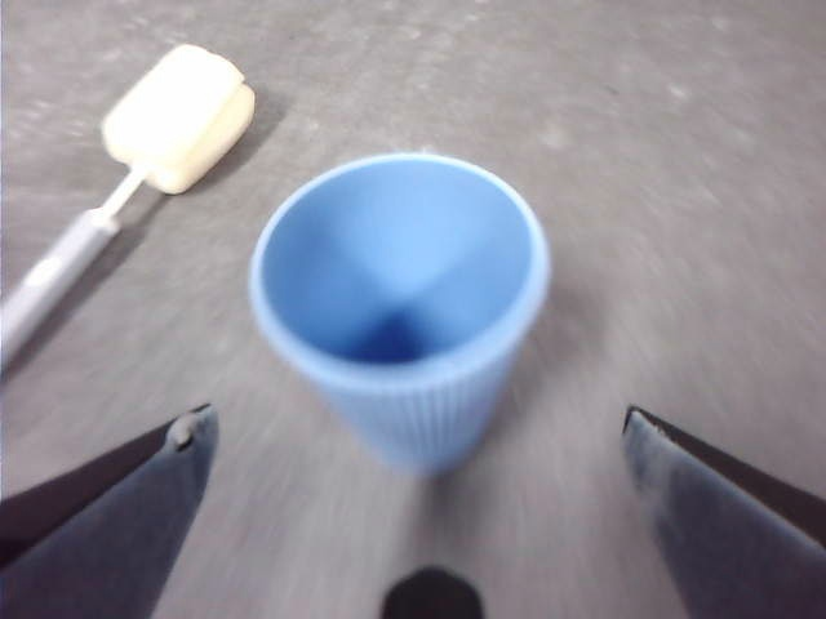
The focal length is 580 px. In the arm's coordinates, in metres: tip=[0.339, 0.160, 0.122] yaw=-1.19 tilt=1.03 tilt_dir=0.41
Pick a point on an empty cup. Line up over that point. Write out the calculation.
Empty cup: at (402, 303)
Spot straight below the gripper: (430, 553)
Offset right in the picture ≈ -0.009 m
Offset up in the picture ≈ 0.074 m
Picture right, in the arm's axes = (cos(yaw), sin(yaw)) = (cos(-1.19), sin(-1.19)) = (0.372, -0.928)
Picture up, in the arm's axes = (-sin(yaw), cos(yaw)) = (0.928, 0.372)
Move = offset right * picture right + offset up * picture up = -0.009 * (0.372, -0.928) + 0.074 * (0.928, 0.372) = (0.065, 0.036) m
New position = tip + move = (0.339, 0.160) + (0.065, 0.036) = (0.404, 0.196) m
Length of the move = sqrt(0.065^2 + 0.036^2) = 0.074 m
Lined up before moving (within 0.02 m)? 0.074 >= 0.02, so no
